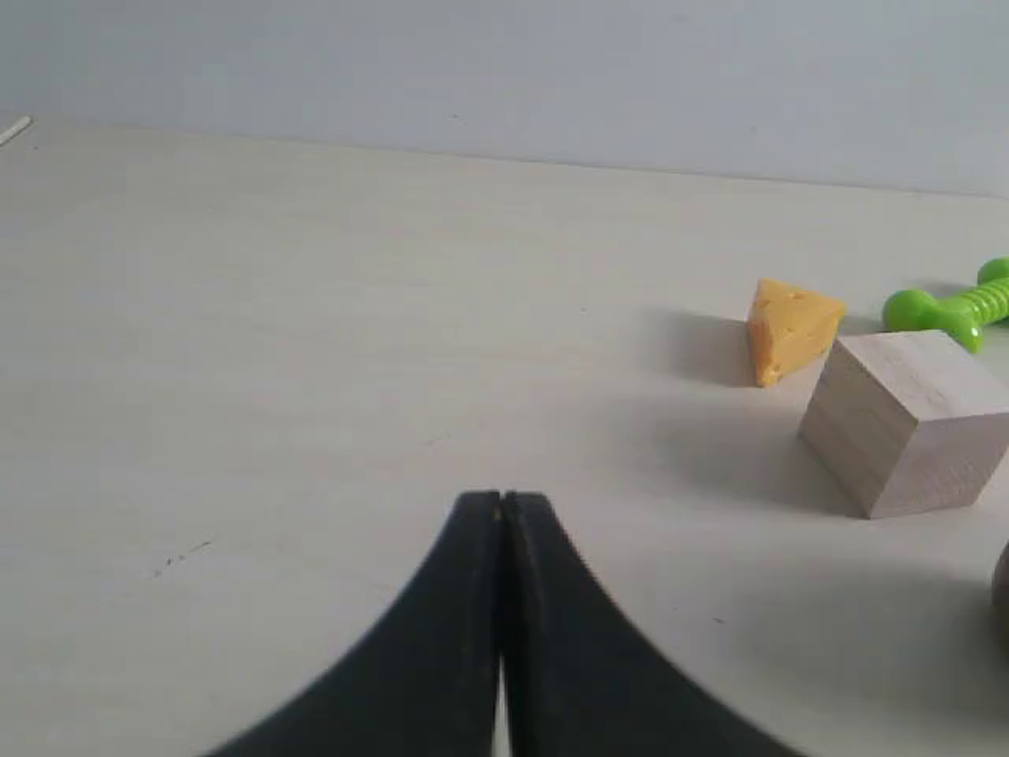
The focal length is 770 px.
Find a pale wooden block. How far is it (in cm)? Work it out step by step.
Pixel: (905, 418)
Endpoints: (900, 332), (909, 513)
Size in pixels = √((909 − 900)² + (513 − 332)²) = 181 px
Physical size ≈ 8.4 cm
Depth = focal length × physical size ÷ size in pixels = 770 × 8.4 ÷ 181 = 35.7 cm
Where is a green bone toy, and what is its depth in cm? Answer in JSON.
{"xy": [962, 314], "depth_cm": 45.6}
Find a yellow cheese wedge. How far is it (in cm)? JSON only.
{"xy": [793, 322], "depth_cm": 42.2}
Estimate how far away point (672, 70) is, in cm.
63.0
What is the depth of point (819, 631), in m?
0.305
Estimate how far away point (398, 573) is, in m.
0.311
